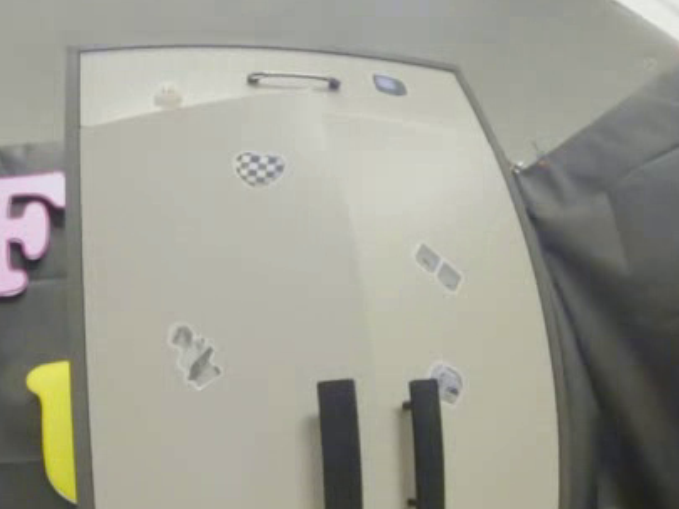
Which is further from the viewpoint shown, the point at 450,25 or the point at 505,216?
the point at 450,25

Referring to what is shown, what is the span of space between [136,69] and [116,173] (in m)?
0.220

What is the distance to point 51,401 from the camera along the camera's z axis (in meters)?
0.886

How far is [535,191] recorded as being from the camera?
150.2cm

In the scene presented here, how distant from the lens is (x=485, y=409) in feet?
1.702

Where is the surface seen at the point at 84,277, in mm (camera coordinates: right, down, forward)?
(-241, 19, 472)

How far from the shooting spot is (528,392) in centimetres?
55.1

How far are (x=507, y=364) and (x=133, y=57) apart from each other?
62.5 cm

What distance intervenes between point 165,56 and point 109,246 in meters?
0.361

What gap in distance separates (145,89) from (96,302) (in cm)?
34.2

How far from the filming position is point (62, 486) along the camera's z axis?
0.807m

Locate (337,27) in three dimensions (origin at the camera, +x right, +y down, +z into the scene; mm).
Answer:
(87, -1063, 2064)

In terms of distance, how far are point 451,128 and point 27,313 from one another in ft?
2.947

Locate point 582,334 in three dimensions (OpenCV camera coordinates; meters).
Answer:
(0.628, 0.171, 1.255)

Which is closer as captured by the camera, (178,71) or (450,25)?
(178,71)

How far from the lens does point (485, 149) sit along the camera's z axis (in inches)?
27.97

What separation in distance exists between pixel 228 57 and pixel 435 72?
320 mm

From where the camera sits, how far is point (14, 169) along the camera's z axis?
1141 millimetres

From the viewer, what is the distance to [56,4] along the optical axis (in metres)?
1.662

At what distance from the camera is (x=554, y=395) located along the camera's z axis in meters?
0.565
